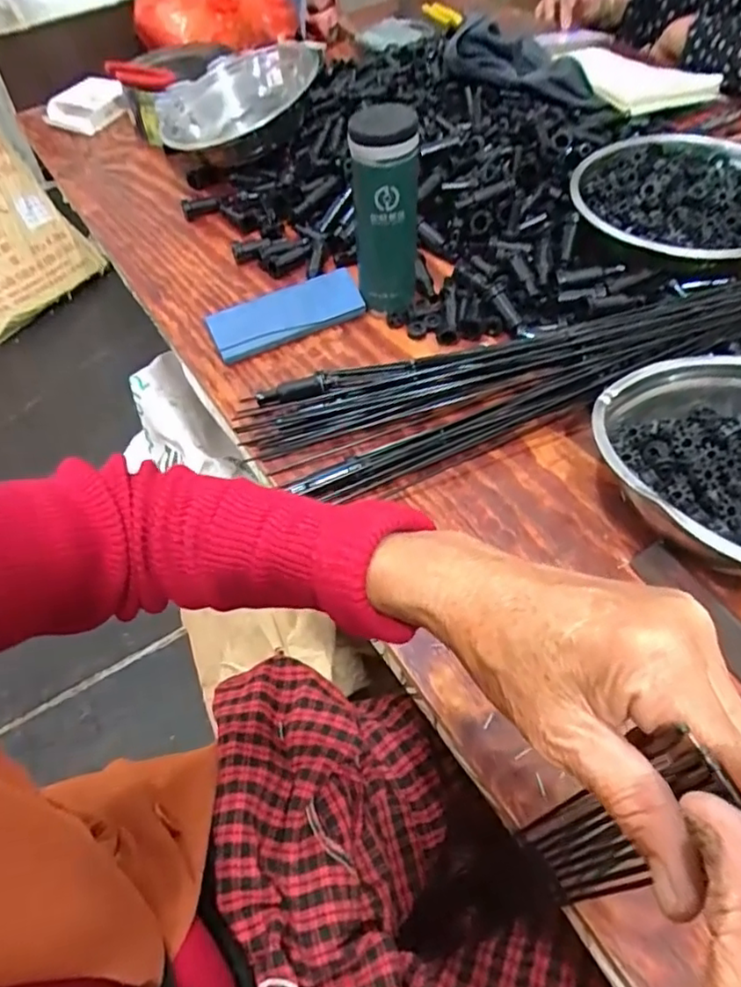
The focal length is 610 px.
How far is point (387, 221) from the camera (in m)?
0.552
